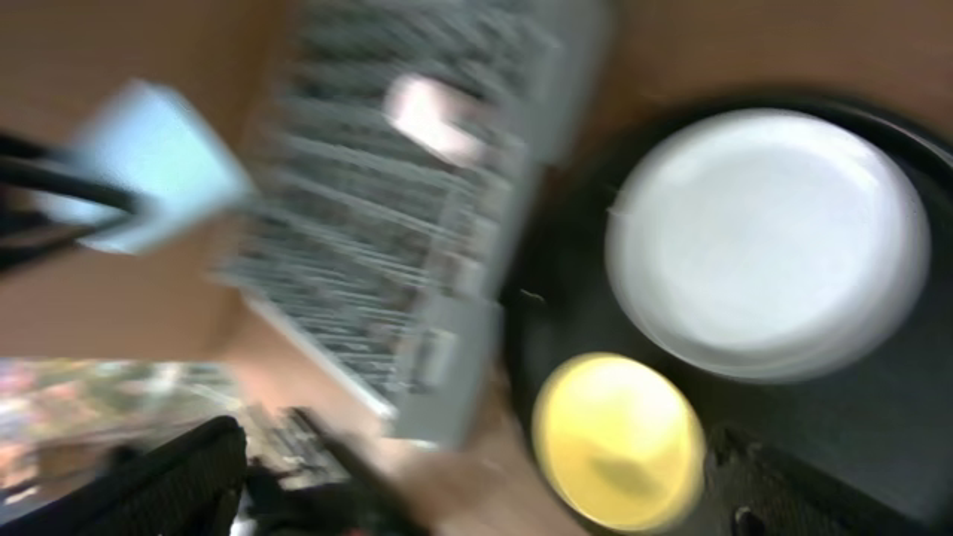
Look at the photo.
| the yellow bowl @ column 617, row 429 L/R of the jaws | Right |
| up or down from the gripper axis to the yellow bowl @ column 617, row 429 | Down |
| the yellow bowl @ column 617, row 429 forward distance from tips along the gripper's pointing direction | 0.232 m |
